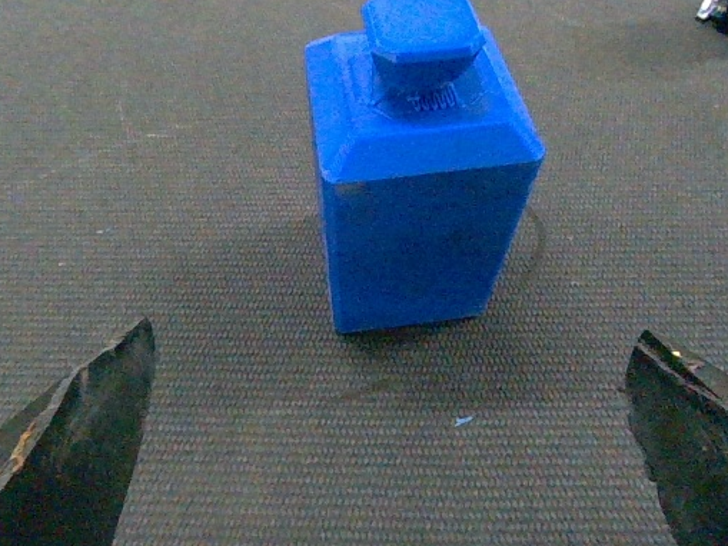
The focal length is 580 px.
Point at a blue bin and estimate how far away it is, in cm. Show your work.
Location: (431, 149)
Edges: (317, 167), (540, 143)
Span in pixels = √((540 - 317)² + (167 - 143)²) = 224 px
Real span ≈ 4.7 cm
Distance from the camera = focal length · real span / span in pixels = 580 · 4.7 / 224 = 12.2 cm
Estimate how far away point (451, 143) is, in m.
0.118
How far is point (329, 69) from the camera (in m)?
0.136
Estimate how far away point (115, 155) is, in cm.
22.6
